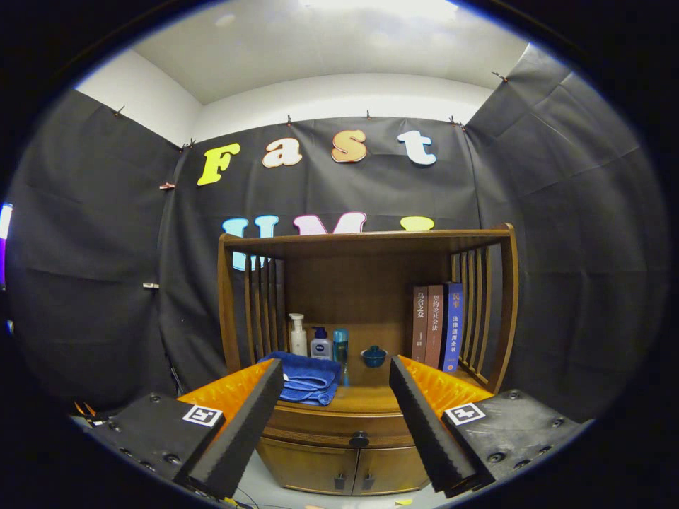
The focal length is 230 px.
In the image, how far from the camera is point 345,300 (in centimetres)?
72.7

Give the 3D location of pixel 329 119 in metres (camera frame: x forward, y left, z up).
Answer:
(1.283, 0.059, 1.023)

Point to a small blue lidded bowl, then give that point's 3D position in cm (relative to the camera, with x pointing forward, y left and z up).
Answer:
[374,355], at (56.8, -9.6, -31.5)

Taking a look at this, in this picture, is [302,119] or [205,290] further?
[302,119]

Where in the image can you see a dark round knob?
(359, 439)

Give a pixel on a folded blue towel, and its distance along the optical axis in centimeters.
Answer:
(307, 379), 41.2 centimeters

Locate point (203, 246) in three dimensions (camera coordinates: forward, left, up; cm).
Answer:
(113.5, 75.8, 6.0)

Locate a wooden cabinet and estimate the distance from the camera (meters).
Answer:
(366,297), 0.718 meters

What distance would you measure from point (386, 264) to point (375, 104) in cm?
140.0

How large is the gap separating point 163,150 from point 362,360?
1.80m

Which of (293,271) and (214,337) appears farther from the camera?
(214,337)

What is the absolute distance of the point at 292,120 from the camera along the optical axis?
1331 mm

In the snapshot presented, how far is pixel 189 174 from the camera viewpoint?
1224mm

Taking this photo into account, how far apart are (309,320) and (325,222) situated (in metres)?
0.60

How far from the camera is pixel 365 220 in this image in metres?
1.13

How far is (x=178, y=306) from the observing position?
1049 millimetres

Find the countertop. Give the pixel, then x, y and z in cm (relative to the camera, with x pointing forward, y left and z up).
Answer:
[366,399], at (39.6, -5.9, -34.9)

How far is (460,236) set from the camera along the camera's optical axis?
382 mm

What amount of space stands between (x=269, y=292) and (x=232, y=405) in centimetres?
56.4

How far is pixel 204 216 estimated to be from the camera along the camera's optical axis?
1.18 m

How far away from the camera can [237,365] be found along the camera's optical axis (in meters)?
0.40

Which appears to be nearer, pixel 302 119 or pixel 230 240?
pixel 230 240
